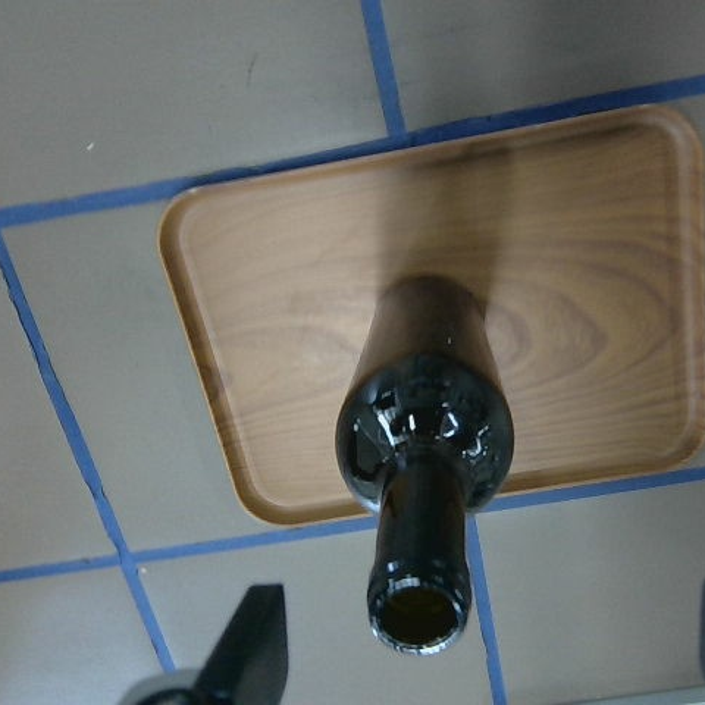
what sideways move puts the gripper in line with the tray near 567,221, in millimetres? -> right: 62 mm
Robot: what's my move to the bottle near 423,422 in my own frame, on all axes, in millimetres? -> left: 17 mm, up: 24 mm, forward: 84 mm
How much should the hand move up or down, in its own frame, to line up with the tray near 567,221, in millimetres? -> up: 108 mm
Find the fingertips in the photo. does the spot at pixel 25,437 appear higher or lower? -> higher
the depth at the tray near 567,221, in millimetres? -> 397 mm
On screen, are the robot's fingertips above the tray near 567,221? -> no
